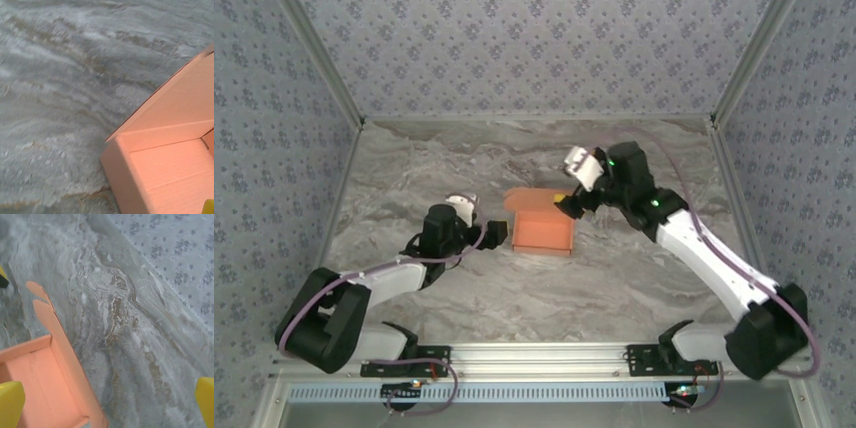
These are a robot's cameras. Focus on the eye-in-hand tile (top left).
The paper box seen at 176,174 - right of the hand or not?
Yes.
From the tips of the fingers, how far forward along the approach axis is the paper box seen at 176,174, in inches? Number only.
4.6
